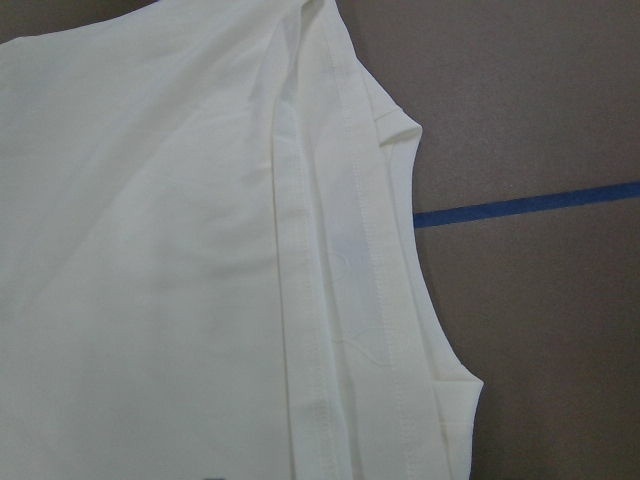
Could you estimate how far the point at x=69, y=346 is from the camera? Answer: 11.1 in
Could you estimate how far the point at x=74, y=135 is from the camera? Answer: 14.2 in
Could you estimate how far the point at x=119, y=370 is from the camera? Answer: 10.7 in
Could you estimate how far the point at x=177, y=153 is from the camera? Answer: 13.3 in
